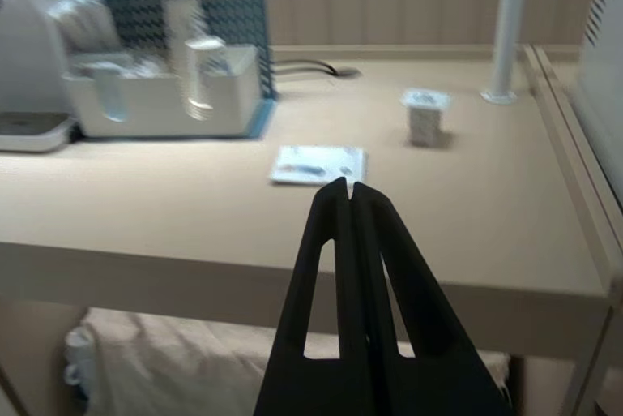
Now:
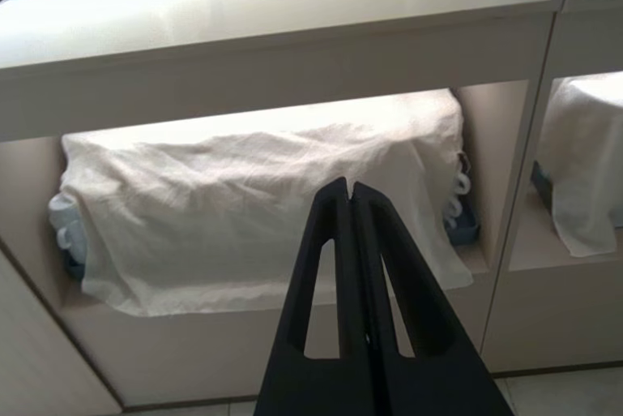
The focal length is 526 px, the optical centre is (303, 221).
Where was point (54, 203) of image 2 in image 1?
[71, 338]
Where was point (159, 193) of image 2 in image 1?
[172, 351]
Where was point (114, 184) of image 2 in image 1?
[133, 330]
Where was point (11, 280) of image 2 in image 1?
[7, 412]
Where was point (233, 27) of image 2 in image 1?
[242, 244]
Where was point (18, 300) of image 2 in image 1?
out of view
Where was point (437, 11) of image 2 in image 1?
[463, 280]
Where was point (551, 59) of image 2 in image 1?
[605, 350]
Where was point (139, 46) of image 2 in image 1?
[144, 247]
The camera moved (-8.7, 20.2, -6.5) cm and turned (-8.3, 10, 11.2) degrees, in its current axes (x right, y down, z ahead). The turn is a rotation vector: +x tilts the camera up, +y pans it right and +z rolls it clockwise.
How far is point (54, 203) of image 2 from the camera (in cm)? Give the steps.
Match in image 1: (71, 338)
Lens distortion: small
Corrected for the turn = (71, 338) rotated by (8.3, -10, -11.2) degrees = (-17, 322)
Parallax in y = 322 - 203 = 119 px
Pixels from centre = 322 - 221 = 101 px
Depth = (focal length * move down - pixels from centre * move ahead) / parallax = (526 * 20.2 - 101 * (-6.5)) / 119 = (10625.2 - (-656.5)) / 119 = 11281.7 / 119 = 94.8 cm
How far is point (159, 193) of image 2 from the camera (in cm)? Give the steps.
Match in image 1: (172, 351)
Lens distortion: small
Corrected for the turn = (172, 351) rotated by (8.3, -10, -11.2) degrees = (97, 310)
Parallax in y = 310 - 193 = 117 px
Pixels from centre = 310 - 221 = 89 px
Depth = (focal length * move down - pixels from centre * move ahead) / parallax = (526 * 20.2 - 89 * (-6.5)) / 117 = (10625.2 - (-578.5)) / 117 = 11203.7 / 117 = 95.8 cm
